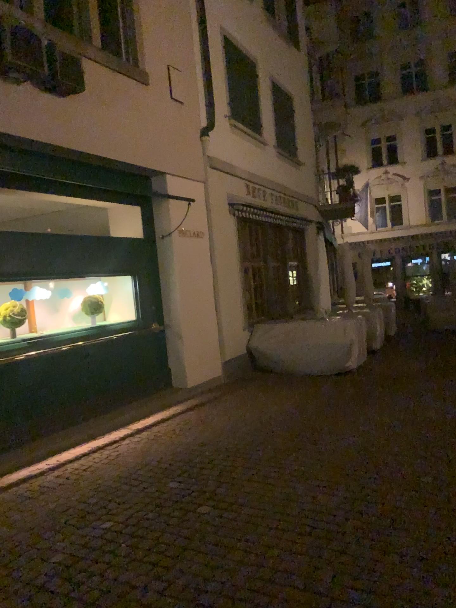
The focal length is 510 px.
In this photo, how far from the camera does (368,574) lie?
273cm

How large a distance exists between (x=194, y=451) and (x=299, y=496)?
54.9 inches

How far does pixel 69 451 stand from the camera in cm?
491

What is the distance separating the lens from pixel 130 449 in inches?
196

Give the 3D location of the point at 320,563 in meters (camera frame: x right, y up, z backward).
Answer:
(0.53, -1.49, -2.86)

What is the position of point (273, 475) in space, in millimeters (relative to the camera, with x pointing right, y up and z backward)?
(380, -1463, -4180)

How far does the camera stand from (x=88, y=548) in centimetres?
316

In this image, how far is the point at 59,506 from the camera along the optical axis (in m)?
3.79

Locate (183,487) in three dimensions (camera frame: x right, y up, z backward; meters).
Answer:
(-0.35, -1.50, -4.02)

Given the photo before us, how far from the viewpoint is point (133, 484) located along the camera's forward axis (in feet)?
13.5

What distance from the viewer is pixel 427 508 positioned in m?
3.48

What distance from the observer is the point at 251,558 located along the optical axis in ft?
9.64

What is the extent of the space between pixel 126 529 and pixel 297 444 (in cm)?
208

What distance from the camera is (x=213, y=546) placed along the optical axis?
3.09 meters
